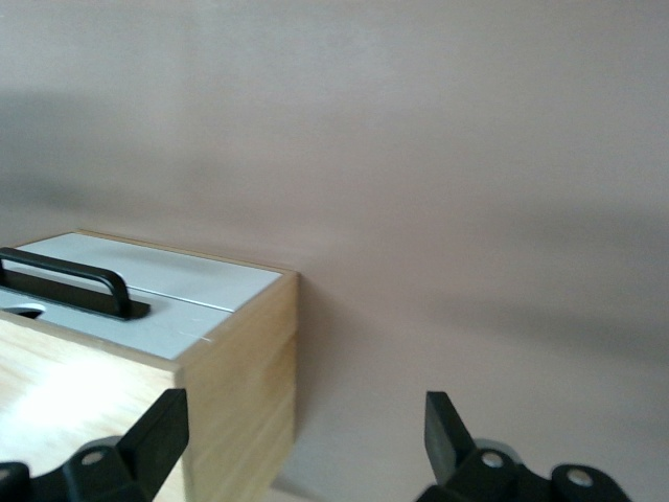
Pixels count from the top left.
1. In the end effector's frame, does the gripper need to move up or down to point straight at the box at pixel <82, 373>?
Down
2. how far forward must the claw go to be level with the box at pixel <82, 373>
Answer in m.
About 0.137 m
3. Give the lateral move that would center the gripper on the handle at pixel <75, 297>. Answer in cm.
21.9 cm to the left
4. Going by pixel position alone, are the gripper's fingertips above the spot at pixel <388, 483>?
Yes
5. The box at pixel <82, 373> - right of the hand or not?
No
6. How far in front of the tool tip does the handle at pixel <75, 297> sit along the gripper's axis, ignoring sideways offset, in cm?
About 19.5 cm
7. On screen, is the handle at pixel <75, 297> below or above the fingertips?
Above
